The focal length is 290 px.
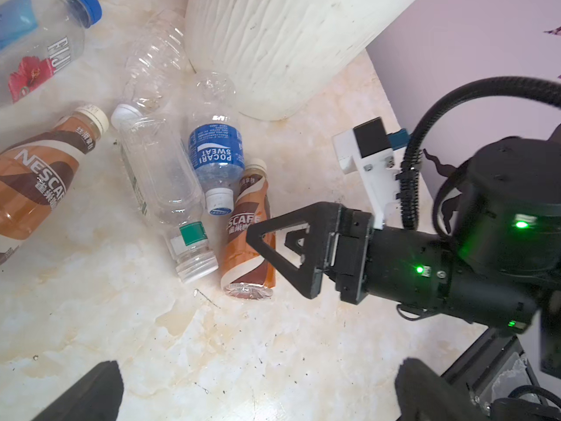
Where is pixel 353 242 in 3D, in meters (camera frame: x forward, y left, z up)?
(0.220, -0.052, -0.022)

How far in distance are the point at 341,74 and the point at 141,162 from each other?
466 millimetres

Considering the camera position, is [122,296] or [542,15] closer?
[122,296]

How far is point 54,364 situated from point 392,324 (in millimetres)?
430

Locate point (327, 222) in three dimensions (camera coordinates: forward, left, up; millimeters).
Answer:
(216, -33, -8)

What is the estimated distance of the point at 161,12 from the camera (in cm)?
40.8

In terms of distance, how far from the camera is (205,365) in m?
0.297

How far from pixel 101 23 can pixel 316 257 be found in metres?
0.381

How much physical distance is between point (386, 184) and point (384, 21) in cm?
18.3

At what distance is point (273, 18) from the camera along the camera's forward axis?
0.304m

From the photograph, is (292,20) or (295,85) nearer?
(292,20)

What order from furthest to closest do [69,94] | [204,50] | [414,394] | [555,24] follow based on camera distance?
[555,24] → [204,50] → [69,94] → [414,394]

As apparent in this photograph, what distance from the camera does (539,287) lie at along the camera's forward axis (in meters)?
0.195

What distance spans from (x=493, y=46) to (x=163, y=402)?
0.751 m

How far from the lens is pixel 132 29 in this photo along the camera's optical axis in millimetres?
373

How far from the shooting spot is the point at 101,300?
0.865ft

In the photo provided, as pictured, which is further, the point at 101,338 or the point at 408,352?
the point at 408,352

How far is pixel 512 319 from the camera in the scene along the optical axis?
0.205m

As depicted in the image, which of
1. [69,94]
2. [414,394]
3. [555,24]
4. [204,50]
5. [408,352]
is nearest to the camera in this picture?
[414,394]

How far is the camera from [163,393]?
26.9 centimetres

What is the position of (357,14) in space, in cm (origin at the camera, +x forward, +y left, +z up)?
(29.9, -7.5, 18.2)

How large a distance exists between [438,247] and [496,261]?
0.043 meters

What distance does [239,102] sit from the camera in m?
0.411
